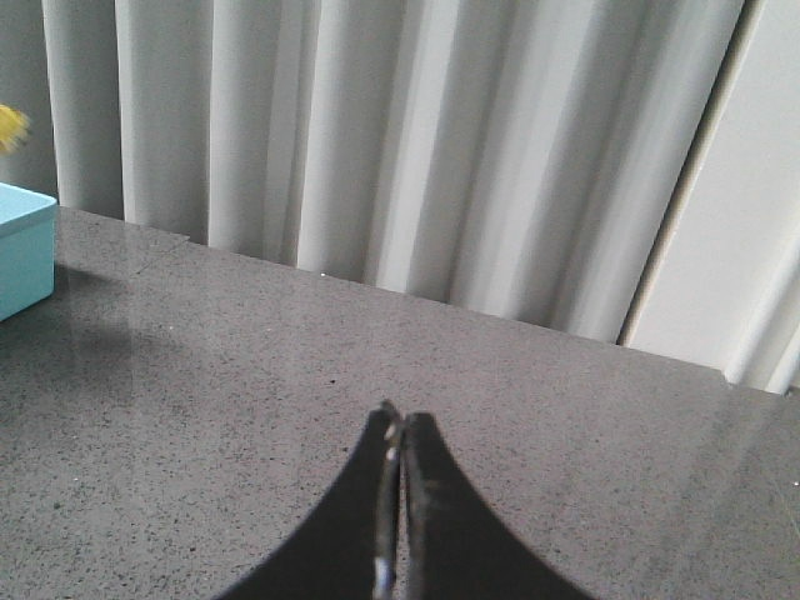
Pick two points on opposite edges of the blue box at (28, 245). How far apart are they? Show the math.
Actual size: about 11.2 cm
Endpoints: (28, 190), (28, 305)
Size in the image = 305 - 190 = 115 px
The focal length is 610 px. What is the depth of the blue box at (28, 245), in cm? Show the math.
Distance = focal length * actual size / size in the image = 610 * 11.2 / 115 = 59.4 cm
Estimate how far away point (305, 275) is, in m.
0.767
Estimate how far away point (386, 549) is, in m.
0.072
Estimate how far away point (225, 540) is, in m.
0.412
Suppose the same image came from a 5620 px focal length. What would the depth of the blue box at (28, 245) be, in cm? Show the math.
Distance = focal length * actual size / size in the image = 5620 * 11.2 / 115 = 547.3 cm
